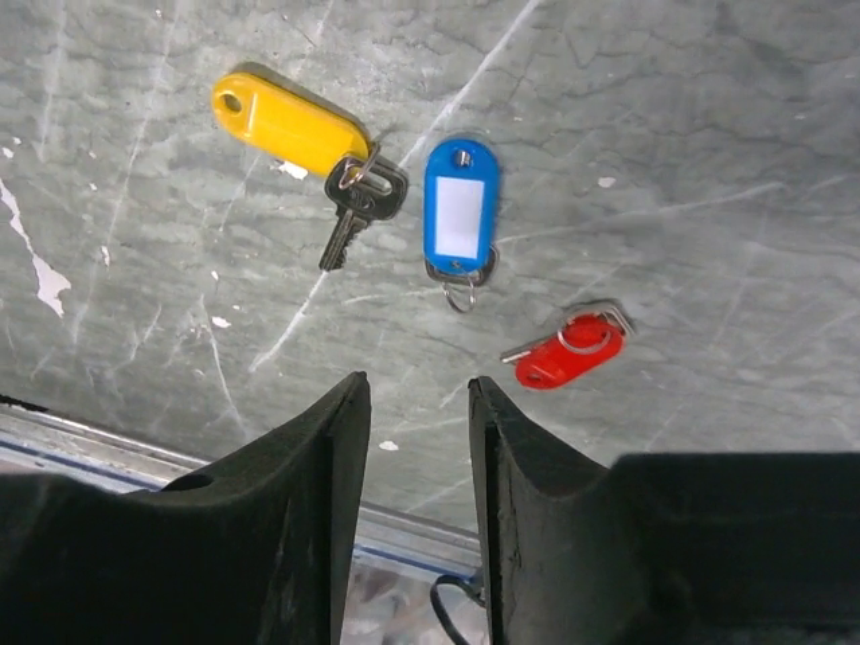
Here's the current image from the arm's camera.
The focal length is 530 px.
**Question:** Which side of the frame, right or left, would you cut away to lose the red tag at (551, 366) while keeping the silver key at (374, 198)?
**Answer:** Right

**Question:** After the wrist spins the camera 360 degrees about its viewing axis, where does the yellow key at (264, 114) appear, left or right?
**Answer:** Left

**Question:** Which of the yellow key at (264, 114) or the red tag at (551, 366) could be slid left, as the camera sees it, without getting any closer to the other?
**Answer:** The yellow key

